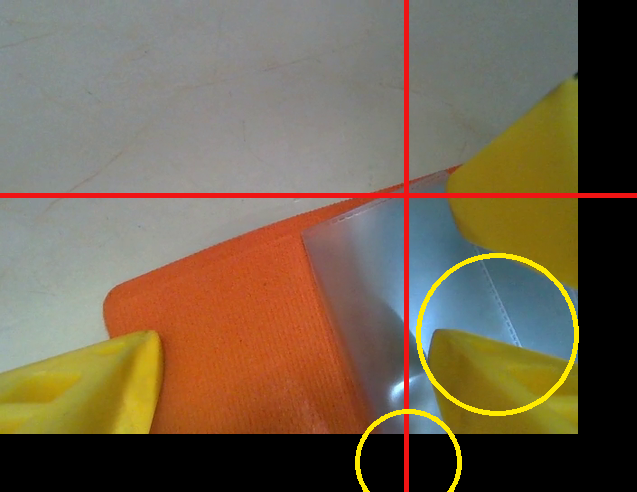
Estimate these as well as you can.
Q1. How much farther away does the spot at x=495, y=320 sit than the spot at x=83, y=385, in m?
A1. Roughly 0.039 m.

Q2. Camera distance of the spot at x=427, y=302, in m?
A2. The camera is 0.102 m from the spot at x=427, y=302.

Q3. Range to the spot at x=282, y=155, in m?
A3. The camera is 0.110 m from the spot at x=282, y=155.

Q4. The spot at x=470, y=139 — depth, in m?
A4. The depth is 0.120 m.

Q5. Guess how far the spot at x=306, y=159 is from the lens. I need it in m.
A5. It's 0.111 m away.

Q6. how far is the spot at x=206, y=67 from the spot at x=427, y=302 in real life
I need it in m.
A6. Approximately 0.097 m.

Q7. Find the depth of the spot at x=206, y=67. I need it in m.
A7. Close to 0.109 m.

